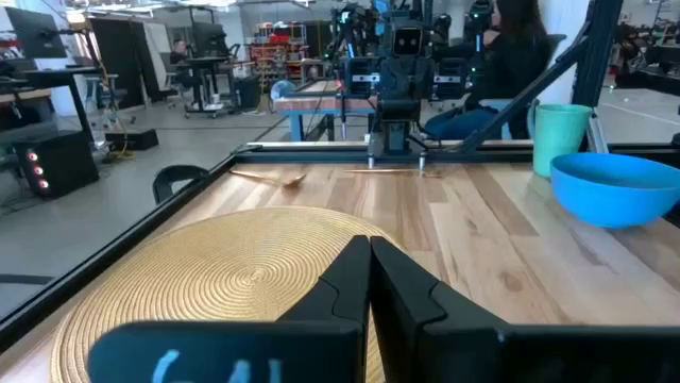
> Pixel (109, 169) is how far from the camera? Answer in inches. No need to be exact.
~154 in
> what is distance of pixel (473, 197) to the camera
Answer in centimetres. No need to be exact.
~60 cm
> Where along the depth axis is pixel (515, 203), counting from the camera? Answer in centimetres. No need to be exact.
~57 cm
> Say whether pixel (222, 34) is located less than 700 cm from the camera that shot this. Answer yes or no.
Yes
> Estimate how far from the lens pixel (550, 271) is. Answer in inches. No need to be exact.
~16 in
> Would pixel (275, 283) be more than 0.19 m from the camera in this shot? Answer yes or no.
Yes
